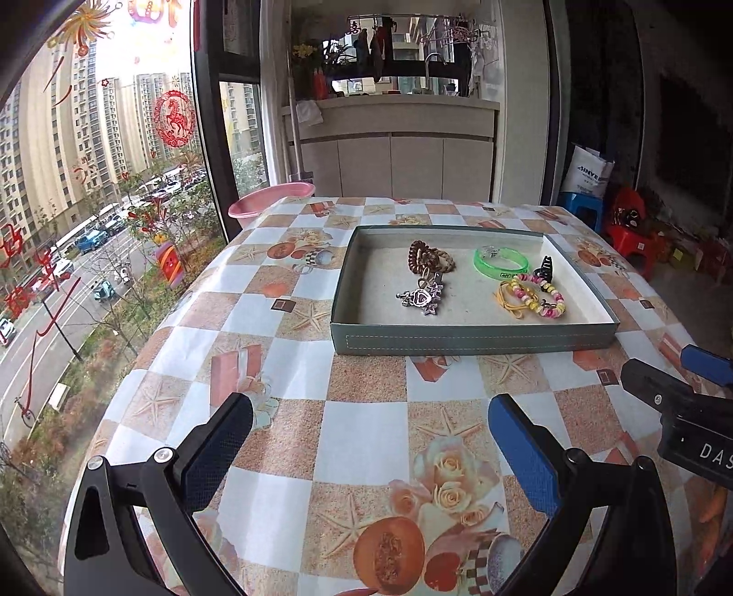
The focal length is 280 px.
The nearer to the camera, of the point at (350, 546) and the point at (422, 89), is the point at (350, 546).
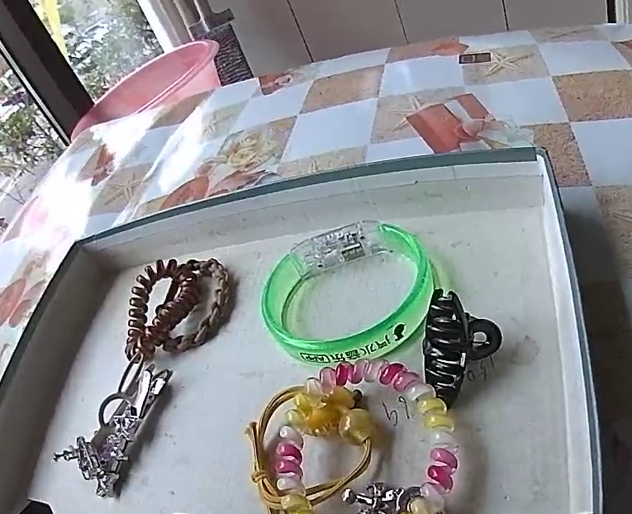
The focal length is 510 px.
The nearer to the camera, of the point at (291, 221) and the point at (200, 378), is the point at (200, 378).
